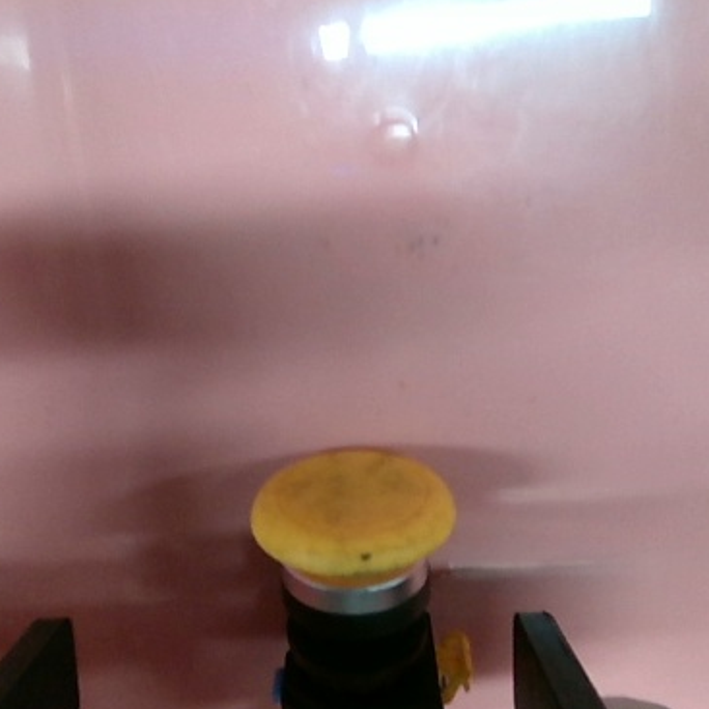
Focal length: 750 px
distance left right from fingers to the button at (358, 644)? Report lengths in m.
Right: 0.013 metres.
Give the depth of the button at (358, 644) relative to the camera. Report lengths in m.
0.145 metres.
